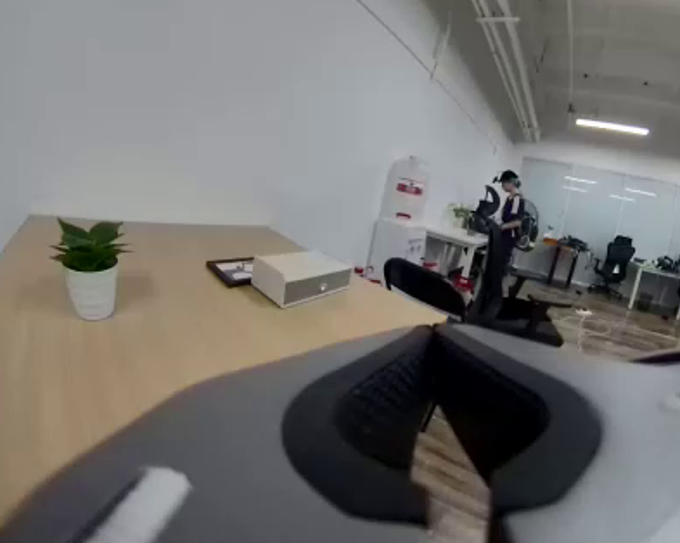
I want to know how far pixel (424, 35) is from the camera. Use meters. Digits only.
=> 1.42
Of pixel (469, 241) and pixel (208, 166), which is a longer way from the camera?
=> pixel (469, 241)
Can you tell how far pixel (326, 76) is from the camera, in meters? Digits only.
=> 1.16
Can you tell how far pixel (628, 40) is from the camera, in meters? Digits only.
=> 0.98
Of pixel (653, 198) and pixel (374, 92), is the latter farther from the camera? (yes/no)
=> No.
